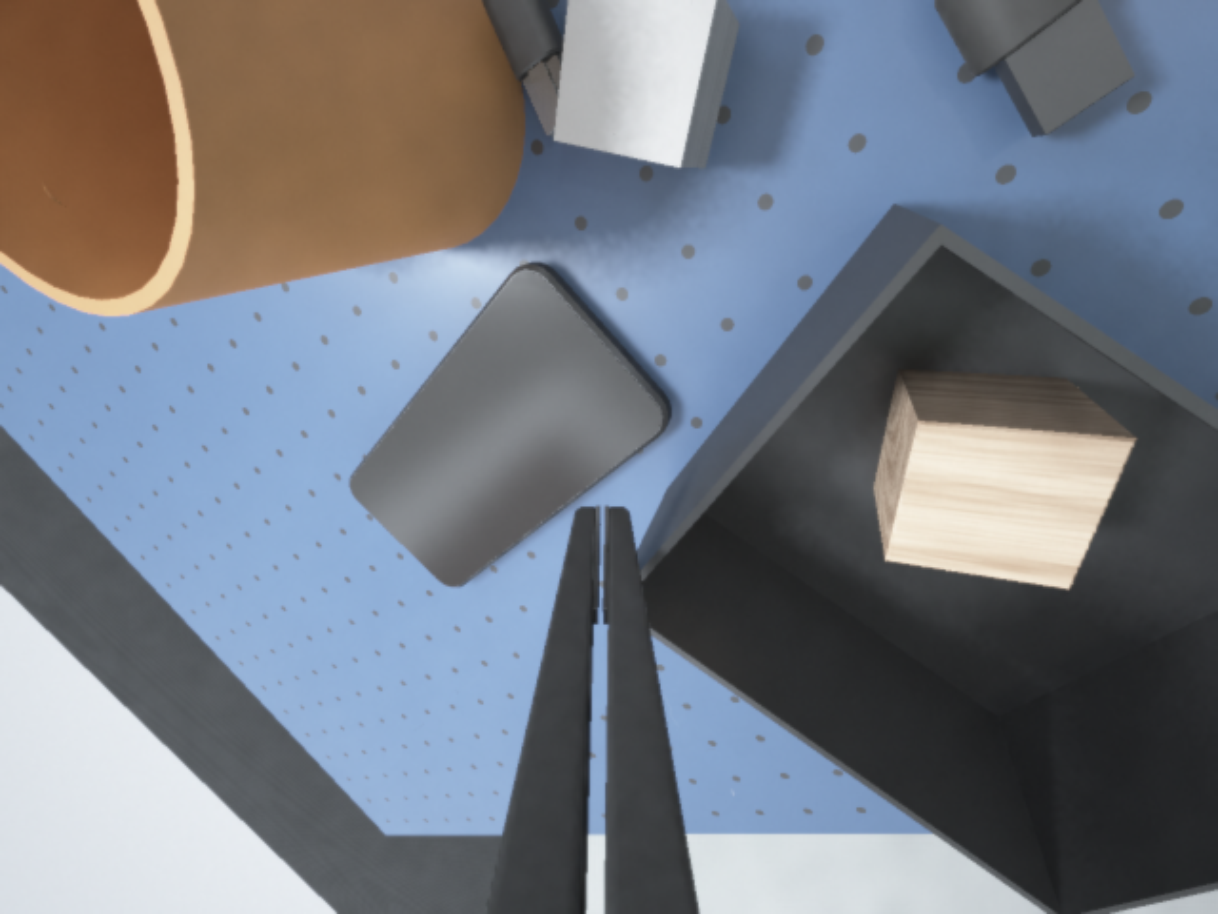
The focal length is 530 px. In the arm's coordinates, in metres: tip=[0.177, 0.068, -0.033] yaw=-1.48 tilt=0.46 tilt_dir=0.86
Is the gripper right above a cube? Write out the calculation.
Cube: pixel (646, 77)
Going straight down, the gripper lands at: (650, 438)
Offset right in the image ≈ 0.002 m
Offset up in the image ≈ 0.099 m
Image right, in the arm's axes = (cos(yaw), sin(yaw)) = (cos(-1.48), sin(-1.48)) = (0.091, -0.996)
Image up, in the arm's axes = (-sin(yaw), cos(yaw)) = (0.996, 0.091)
Move = offset right * image right + offset up * image up = 0.002 * (0.091, -0.996) + 0.099 * (0.996, 0.091) = (0.099, 0.007) m
New position = tip + move = (0.177, 0.068) + (0.099, 0.007) = (0.276, 0.075) m
Distance to move = sqrt(0.099^2 + 0.007^2) = 0.099 m
Lined up (within 0.02 m)? 0.099 >= 0.02, so no
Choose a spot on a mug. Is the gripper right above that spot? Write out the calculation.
Mug: pixel (259, 141)
Going straight down, the gripper lands at: (650, 438)
Offset right in the image ≈ -0.045 m
Offset up in the image ≈ 0.085 m
Image right, in the arm's axes = (cos(yaw), sin(yaw)) = (cos(-1.48), sin(-1.48)) = (0.091, -0.996)
Image up, in the arm's axes = (-sin(yaw), cos(yaw)) = (0.996, 0.091)
Move = offset right * image right + offset up * image up = -0.045 * (0.091, -0.996) + 0.085 * (0.996, 0.091) = (0.081, 0.053) m
New position = tip + move = (0.177, 0.068) + (0.081, 0.053) = (0.258, 0.121) m
Distance to move = sqrt(0.081^2 + 0.053^2) = 0.097 m
Lined up (within 0.02 m)? 0.097 >= 0.02, so no
